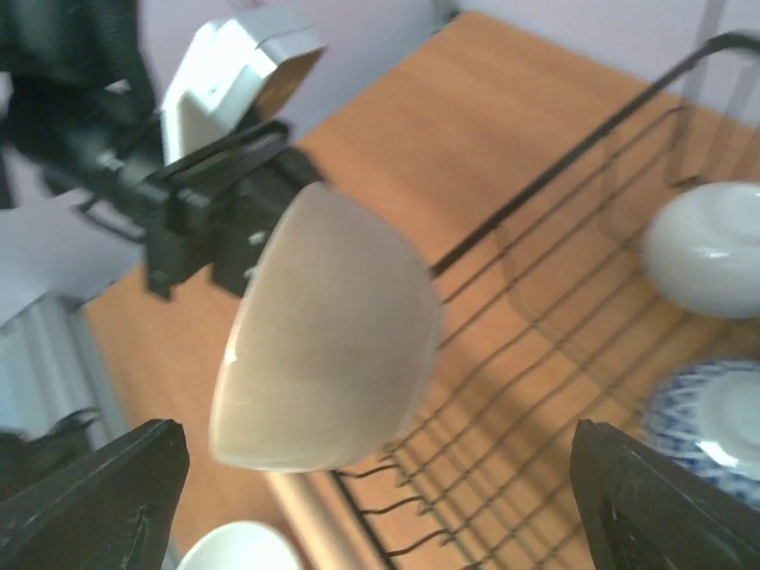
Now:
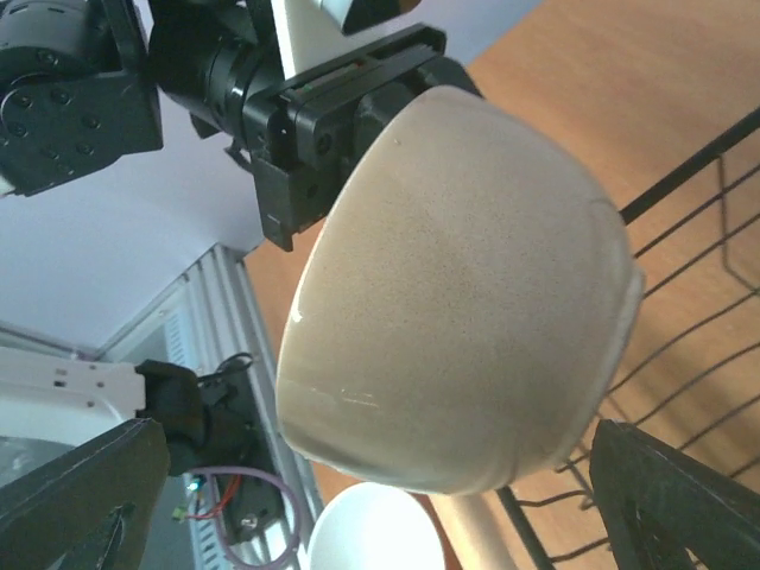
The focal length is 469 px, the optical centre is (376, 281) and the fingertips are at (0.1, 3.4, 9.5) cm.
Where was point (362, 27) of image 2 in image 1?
[241, 130]
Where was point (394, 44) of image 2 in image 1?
[252, 133]
